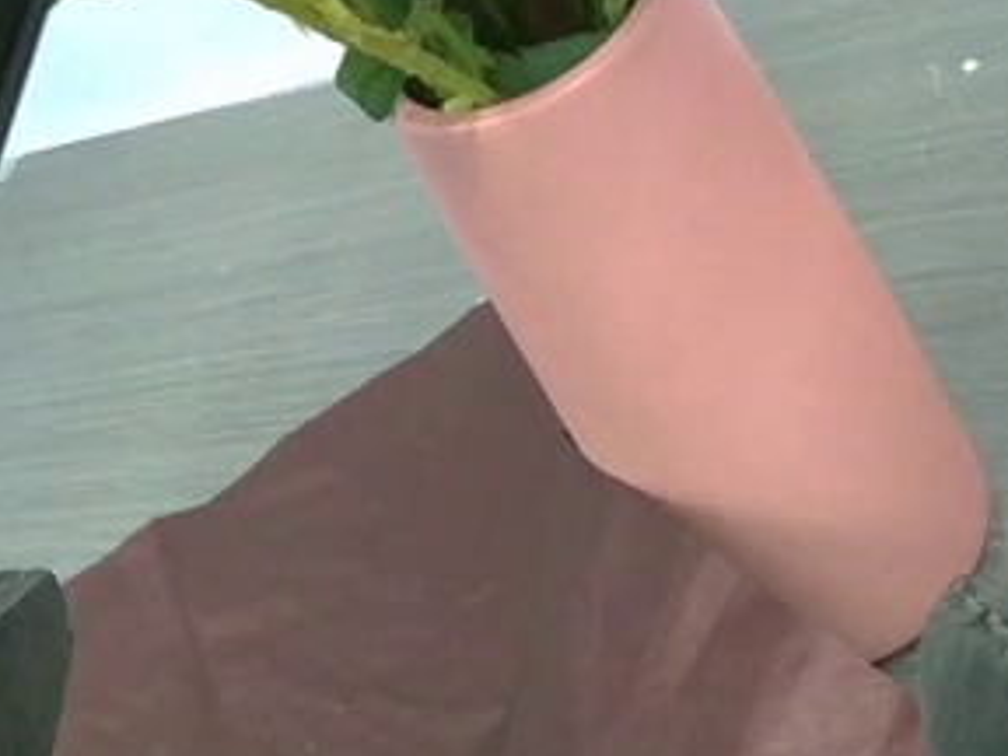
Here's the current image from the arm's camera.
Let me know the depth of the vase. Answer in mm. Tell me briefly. Somewhere near 408mm.
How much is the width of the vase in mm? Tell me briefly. Roughly 105mm.
